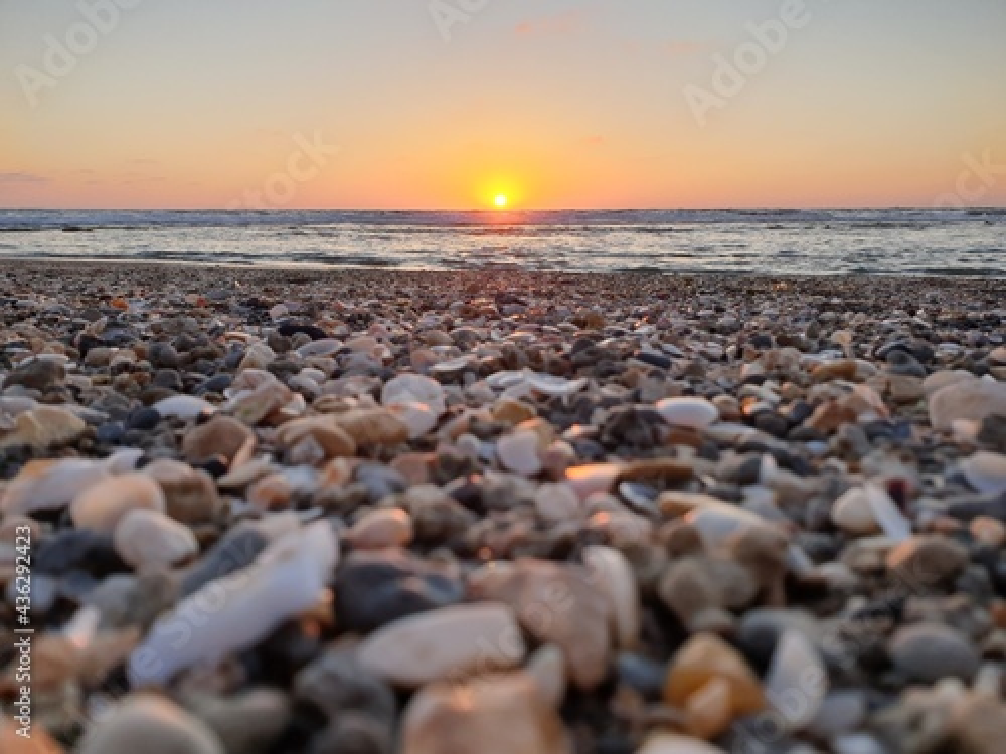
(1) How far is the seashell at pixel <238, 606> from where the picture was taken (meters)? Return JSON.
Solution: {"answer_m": 0.174}
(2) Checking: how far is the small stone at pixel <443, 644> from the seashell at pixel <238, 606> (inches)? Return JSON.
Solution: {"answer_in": 1.3}
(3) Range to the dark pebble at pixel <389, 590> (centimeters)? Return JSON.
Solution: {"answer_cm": 18.2}
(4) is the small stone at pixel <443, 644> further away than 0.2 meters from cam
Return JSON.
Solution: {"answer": false}
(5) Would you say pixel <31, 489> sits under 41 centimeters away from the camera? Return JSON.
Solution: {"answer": true}
